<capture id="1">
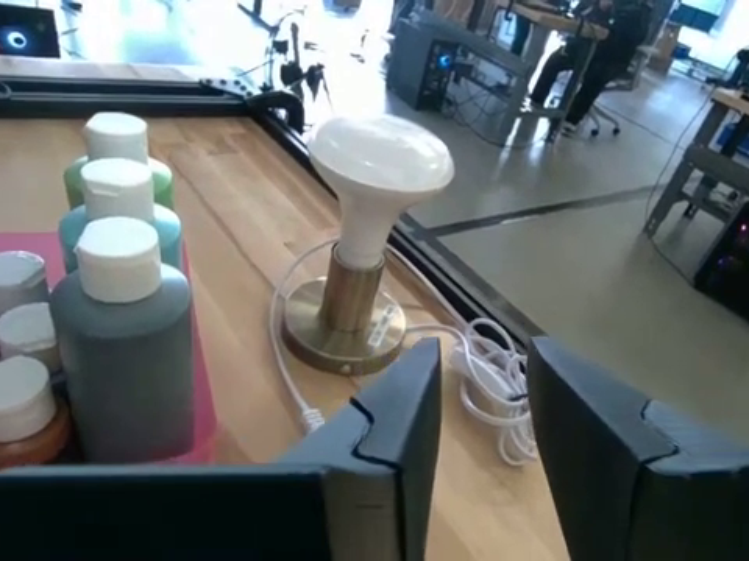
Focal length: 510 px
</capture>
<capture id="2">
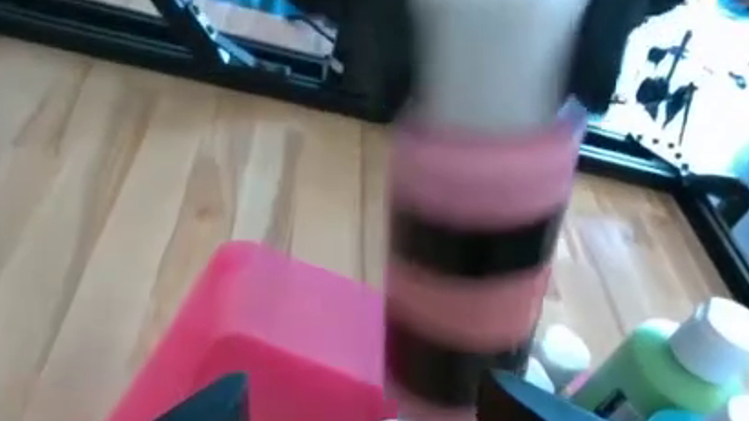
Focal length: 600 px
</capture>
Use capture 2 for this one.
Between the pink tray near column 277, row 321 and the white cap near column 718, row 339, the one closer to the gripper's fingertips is the white cap.
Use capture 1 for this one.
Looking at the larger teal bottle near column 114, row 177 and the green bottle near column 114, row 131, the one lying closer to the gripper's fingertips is the larger teal bottle.
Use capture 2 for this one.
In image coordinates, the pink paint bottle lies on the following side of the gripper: right.
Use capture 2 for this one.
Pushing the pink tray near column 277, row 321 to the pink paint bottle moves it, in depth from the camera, closer
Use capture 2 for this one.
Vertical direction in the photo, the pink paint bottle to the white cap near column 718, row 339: down.
